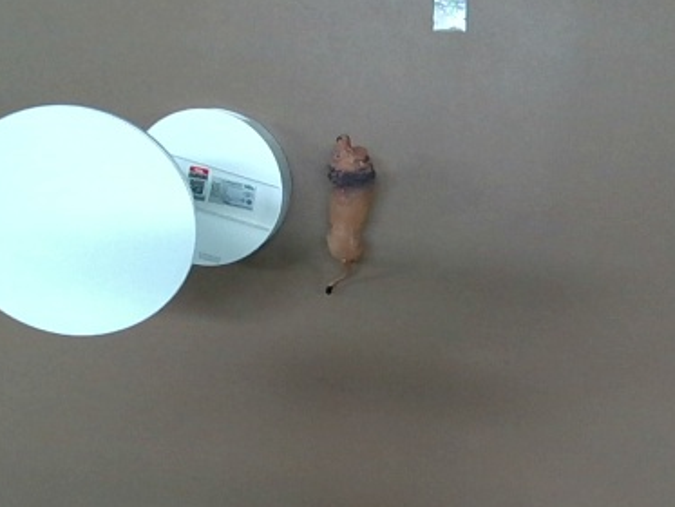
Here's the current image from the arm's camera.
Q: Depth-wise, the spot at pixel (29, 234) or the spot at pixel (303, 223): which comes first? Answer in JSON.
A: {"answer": "spot at pixel (29, 234)"}
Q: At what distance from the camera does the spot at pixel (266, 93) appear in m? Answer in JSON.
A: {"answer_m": 0.550}
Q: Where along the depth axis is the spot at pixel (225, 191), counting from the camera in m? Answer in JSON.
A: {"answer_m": 0.542}
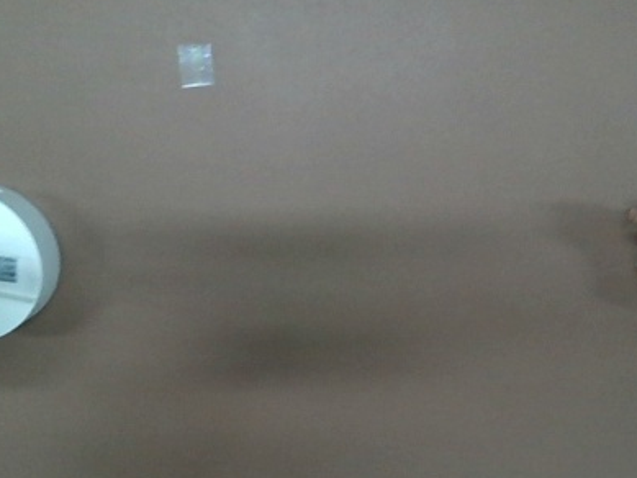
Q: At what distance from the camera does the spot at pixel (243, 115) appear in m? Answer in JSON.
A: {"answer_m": 0.481}
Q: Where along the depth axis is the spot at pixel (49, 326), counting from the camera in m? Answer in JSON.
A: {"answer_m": 0.506}
